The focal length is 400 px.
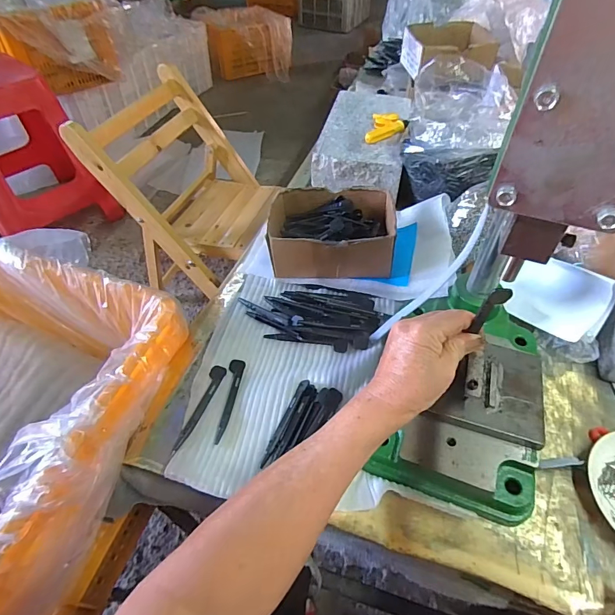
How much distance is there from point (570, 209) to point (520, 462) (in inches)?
9.07

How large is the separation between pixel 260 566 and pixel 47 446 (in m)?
0.221

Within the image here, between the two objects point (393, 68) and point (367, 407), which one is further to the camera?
point (393, 68)

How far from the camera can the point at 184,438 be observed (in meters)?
0.399

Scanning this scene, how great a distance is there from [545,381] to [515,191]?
300 millimetres

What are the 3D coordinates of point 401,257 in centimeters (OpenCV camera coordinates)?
(13.2, -7.1, 55.6)

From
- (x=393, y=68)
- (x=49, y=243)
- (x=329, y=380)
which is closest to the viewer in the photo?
(x=329, y=380)

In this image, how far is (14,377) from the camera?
1.918ft

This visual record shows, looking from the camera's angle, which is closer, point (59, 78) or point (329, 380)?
point (329, 380)

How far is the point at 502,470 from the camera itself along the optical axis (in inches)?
13.97

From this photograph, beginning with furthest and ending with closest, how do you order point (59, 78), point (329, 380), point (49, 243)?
point (59, 78), point (49, 243), point (329, 380)

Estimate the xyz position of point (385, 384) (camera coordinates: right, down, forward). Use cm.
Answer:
(6.4, 6.2, 32.6)

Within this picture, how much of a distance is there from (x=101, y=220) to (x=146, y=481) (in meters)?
1.268

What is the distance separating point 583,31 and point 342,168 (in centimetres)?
45.8

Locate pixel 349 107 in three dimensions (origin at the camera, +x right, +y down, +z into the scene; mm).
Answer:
(75, -355, 708)

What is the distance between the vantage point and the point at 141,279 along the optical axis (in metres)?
1.273

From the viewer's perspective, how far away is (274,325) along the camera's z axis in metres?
0.489

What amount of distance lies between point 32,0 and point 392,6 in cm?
98.0

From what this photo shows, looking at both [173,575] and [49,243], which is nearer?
[173,575]

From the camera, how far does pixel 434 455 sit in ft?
1.162

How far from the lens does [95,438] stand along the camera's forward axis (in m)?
0.387

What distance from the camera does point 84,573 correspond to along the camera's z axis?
1.442 ft

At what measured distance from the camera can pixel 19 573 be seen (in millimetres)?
327
